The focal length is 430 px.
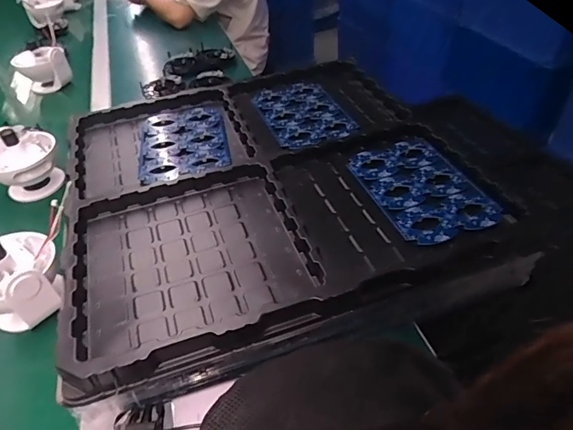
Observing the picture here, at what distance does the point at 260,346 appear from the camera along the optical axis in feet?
1.446

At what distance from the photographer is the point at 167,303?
0.476 meters

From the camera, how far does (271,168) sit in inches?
24.61

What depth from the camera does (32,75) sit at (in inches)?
40.85

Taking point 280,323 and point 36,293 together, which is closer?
point 280,323

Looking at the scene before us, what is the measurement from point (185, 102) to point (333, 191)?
358 mm

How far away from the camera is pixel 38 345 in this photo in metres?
0.557

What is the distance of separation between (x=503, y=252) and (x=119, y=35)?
56.91 inches

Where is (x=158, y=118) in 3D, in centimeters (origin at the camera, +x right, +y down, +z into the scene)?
(-22.8, -17.2, 75.9)

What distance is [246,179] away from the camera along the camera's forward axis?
0.636 m

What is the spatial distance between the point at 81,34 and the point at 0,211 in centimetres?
81.4

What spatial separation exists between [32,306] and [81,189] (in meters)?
0.182

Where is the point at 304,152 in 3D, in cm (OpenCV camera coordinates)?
(2.8, -9.6, 65.4)

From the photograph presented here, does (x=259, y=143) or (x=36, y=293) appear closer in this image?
(x=36, y=293)

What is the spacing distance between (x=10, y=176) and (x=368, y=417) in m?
0.661

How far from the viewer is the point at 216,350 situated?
0.429 meters

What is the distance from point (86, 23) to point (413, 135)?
145.4 cm

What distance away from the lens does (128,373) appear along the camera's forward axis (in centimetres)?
40.5

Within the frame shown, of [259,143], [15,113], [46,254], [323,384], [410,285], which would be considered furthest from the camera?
[15,113]

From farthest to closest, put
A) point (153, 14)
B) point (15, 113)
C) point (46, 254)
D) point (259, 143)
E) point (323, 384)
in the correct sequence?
point (15, 113) > point (153, 14) > point (259, 143) > point (46, 254) > point (323, 384)

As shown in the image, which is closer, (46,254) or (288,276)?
(288,276)

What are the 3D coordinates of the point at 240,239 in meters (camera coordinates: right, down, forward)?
(-0.059, 0.032, 0.549)

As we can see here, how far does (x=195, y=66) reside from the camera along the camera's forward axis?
3.487 ft
